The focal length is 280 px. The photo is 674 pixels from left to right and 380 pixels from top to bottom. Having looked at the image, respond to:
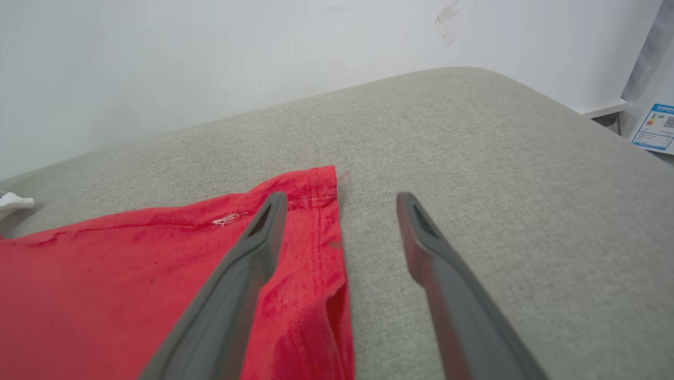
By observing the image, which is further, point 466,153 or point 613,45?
point 613,45

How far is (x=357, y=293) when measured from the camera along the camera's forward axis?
14.6 centimetres

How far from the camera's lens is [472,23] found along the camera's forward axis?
52.2 centimetres

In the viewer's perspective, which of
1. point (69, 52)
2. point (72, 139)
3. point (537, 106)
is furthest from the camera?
point (72, 139)

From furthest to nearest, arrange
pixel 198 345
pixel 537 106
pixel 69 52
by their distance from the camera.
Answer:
pixel 69 52, pixel 537 106, pixel 198 345

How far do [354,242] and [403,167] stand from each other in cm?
7.6

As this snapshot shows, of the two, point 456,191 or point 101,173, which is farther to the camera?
point 101,173

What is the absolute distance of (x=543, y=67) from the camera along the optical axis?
2.002 feet

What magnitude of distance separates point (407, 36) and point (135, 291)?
0.560 metres

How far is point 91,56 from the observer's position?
1.471 feet

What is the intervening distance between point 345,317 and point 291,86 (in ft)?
1.618

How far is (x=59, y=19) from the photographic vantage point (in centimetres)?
40.7

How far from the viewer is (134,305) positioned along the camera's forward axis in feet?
0.511

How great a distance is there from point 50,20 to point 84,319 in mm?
525

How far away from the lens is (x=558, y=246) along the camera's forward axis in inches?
5.86

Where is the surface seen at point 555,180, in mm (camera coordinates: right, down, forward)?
(147, -7, 183)

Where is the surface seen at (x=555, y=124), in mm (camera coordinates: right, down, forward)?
(190, -57, 235)

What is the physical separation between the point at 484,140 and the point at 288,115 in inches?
8.32

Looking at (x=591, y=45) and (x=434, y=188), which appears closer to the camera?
(x=434, y=188)

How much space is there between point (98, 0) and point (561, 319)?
2.135 ft

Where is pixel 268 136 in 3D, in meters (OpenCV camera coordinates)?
(-0.071, -0.056, 0.287)

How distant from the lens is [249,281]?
0.074 m

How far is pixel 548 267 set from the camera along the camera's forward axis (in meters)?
0.142
